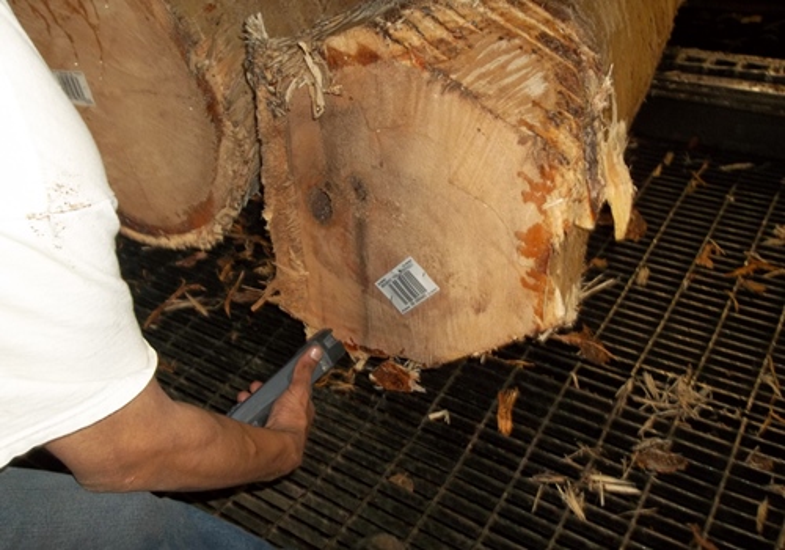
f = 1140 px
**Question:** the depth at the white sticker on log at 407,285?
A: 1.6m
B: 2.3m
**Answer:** A

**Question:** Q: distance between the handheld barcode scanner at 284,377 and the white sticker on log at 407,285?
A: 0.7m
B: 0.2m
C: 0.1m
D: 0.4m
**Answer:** B

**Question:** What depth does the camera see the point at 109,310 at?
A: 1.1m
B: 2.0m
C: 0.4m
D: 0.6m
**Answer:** A

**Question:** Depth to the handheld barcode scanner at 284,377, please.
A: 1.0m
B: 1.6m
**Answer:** B

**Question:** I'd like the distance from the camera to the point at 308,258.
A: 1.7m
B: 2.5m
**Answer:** A

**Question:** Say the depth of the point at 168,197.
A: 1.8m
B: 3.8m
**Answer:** A

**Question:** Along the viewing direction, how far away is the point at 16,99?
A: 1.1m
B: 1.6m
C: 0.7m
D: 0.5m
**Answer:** A

